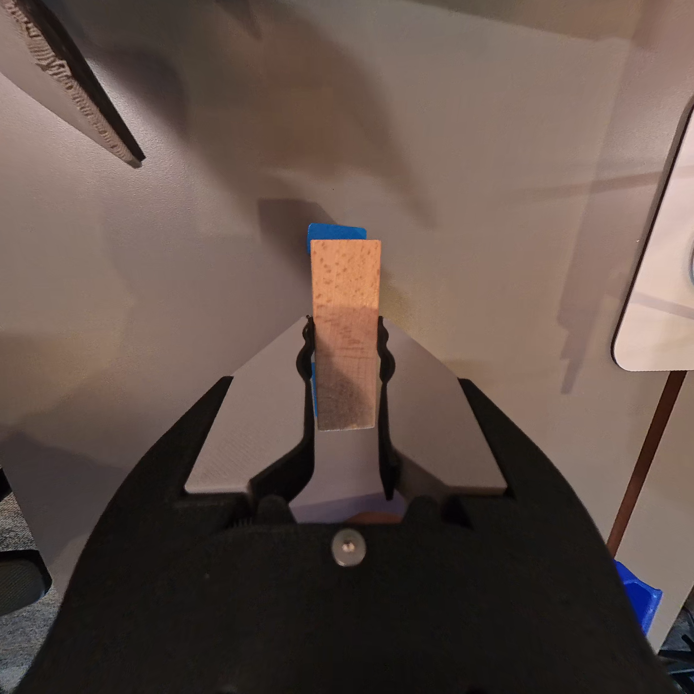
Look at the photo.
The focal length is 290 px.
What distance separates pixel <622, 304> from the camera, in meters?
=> 0.254 meters
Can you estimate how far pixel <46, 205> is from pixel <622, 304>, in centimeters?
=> 43.0 centimeters
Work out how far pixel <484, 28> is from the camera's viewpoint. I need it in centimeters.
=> 17.8 centimeters
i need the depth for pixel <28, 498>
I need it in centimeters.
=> 22.9 centimeters
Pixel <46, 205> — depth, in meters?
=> 0.174 meters
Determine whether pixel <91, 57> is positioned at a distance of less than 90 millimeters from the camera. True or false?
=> False
